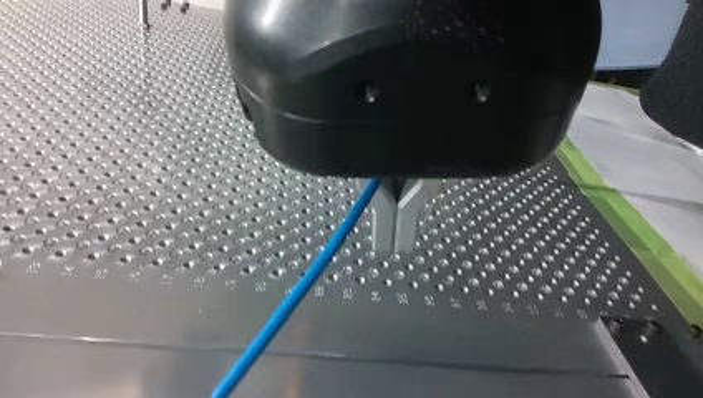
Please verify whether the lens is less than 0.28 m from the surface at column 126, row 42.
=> no
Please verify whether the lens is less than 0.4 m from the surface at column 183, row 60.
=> no
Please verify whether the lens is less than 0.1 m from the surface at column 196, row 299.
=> no
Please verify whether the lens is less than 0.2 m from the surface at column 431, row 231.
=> no
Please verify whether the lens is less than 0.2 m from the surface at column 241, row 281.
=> no
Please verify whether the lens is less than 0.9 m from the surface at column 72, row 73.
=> yes
